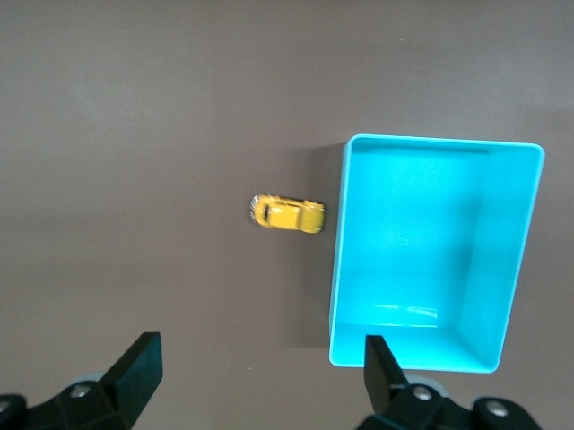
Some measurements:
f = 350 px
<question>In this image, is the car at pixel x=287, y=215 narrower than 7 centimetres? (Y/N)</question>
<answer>Y</answer>
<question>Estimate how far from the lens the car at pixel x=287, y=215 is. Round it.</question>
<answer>51 centimetres</answer>
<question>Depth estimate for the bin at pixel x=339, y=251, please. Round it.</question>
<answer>47 centimetres</answer>
